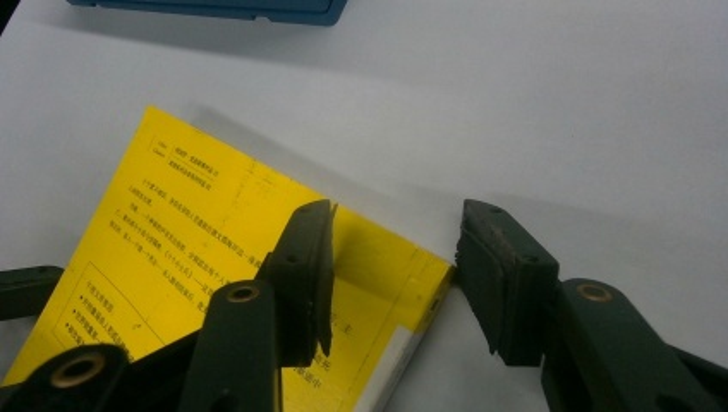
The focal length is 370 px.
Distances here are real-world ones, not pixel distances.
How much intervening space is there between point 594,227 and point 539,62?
2.11 inches

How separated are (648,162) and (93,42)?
0.31 metres

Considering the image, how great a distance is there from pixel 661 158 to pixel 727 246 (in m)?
0.03

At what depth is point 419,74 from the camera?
132mm

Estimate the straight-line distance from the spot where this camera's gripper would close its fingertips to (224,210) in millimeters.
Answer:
56

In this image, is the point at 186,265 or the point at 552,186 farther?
the point at 186,265

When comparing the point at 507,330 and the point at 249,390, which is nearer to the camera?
the point at 249,390

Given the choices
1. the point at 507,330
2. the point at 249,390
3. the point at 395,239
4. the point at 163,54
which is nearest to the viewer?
the point at 249,390

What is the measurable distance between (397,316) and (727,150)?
9.2 centimetres

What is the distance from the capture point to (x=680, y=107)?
0.317ft

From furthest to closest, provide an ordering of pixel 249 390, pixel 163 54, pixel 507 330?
pixel 163 54 → pixel 507 330 → pixel 249 390

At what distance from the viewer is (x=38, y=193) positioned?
8.75 inches

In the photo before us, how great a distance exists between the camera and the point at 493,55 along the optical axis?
0.12 m

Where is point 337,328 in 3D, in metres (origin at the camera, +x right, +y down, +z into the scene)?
(-0.007, 0.033, 0.099)

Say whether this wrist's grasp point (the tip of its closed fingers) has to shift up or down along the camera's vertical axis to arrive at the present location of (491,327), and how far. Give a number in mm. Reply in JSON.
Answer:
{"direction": "down", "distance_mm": 18}

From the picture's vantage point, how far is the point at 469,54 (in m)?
0.13

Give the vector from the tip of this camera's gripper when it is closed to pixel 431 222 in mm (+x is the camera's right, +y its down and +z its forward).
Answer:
(12, -2, 4)

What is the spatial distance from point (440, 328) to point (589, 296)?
5.0 cm

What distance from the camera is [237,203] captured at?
0.12 metres

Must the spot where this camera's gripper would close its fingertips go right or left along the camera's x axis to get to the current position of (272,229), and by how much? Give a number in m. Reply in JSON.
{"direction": "left", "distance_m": 0.035}

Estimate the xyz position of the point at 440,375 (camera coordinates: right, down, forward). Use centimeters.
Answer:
(2.2, 4.7, 10.4)

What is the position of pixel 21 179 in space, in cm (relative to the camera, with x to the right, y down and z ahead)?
(-21.7, -1.7, 23.5)

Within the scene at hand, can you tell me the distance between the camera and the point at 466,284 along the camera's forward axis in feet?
0.30

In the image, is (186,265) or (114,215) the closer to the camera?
(186,265)

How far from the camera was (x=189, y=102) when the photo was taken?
0.603 feet

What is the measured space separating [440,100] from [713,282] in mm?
87

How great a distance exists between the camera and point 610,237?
0.10 meters
